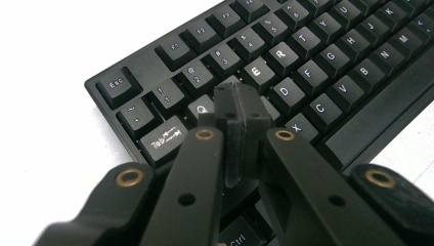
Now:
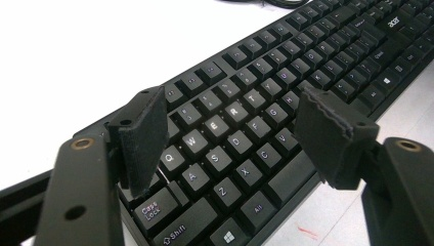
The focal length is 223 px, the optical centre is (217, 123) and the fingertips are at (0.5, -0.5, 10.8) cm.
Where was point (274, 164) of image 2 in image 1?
[333, 120]
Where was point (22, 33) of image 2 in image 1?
out of view
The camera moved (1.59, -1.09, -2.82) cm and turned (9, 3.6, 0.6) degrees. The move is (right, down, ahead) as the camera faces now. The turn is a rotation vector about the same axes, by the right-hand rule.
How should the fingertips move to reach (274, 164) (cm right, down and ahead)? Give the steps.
In image 1: (333, 120)
Lens distortion: small
Without the rotation = (333, 120) rotated by (-9, -3.6, -0.6) degrees = (317, 154)
Shift in x = 317 - 274 = 43 px
Pixels from centre = 317 - 217 = 100 px
Depth = (focal length * move right - pixels from centre * move ahead) / shift = (223 * 1.59 - 100 * (-2.82)) / 43 = (354.57 - (-282)) / 43 = 636.57 / 43 = 14.8 cm
Right of the camera = (x - centre x) * depth / focal length = (274 - 217) * 14.8 / 223 = 3.8 cm
Down from the camera = (y - centre y) * depth / focal length = (164 - 123) * 14.8 / 223 = 2.7 cm
From the fingertips = (right, down, depth) - fingertips = (3.8, 2.7, 14.8) - (0.5, -0.5, 10.8) = (3.3, 3.2, 4.0) cm
Between the fingers? no
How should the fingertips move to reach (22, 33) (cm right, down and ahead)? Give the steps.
In image 1: out of view, so can't triangulate
Depth ≈ 20.7 cm
Right of the camera ≈ -18.3 cm
Down from the camera ≈ -8.4 cm
From the fingertips = (right, down, depth) - fingertips = (-18.3, -8.4, 20.7) - (0.5, -0.5, 10.8) = (-18.8, -7.9, 9.9) cm
Between the fingers? no
